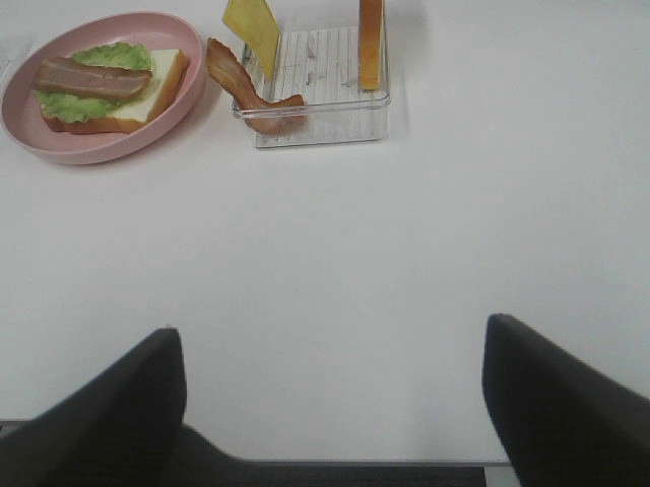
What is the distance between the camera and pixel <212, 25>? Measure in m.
0.581
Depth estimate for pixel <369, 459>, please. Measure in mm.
303
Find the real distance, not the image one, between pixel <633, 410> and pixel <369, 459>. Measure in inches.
10.0
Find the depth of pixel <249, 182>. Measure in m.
0.441
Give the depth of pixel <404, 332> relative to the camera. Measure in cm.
34.5
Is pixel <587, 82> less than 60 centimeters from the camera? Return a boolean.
true
